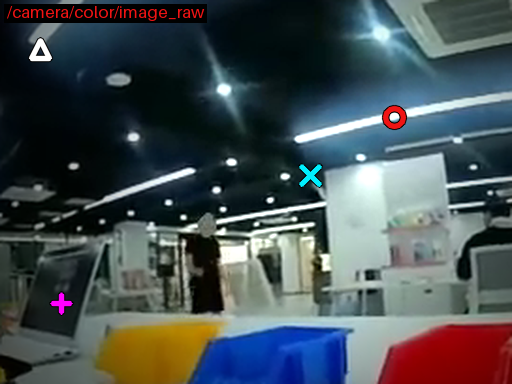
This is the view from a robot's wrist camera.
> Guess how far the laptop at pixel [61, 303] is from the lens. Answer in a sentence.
Seen from the camera, the laptop at pixel [61, 303] lies at a depth of 79 centimetres.
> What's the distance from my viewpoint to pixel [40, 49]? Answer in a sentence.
Relative to the camera, pixel [40, 49] sits at a depth of 277 centimetres.
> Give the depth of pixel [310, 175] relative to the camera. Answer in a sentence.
Along the camera's viewing axis, pixel [310, 175] is 528 centimetres out.
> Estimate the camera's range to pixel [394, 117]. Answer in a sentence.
The camera is separated from pixel [394, 117] by 412 centimetres.
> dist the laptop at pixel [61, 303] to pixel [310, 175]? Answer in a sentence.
The laptop at pixel [61, 303] and pixel [310, 175] sit about 466 centimetres from each other.
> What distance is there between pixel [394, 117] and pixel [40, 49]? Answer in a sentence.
Going straight from pixel [394, 117] to pixel [40, 49] covers 354 centimetres.
